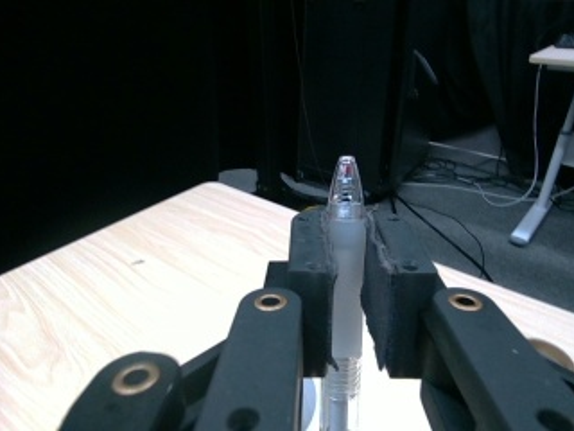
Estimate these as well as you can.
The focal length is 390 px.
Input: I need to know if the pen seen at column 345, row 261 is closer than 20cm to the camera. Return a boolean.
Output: True
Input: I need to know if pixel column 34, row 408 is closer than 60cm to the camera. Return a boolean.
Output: True
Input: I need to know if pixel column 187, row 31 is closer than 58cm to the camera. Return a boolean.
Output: False
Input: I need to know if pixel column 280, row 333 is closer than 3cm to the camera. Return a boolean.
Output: False
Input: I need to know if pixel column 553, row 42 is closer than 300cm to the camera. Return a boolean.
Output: True
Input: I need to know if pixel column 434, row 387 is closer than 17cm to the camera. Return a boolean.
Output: True
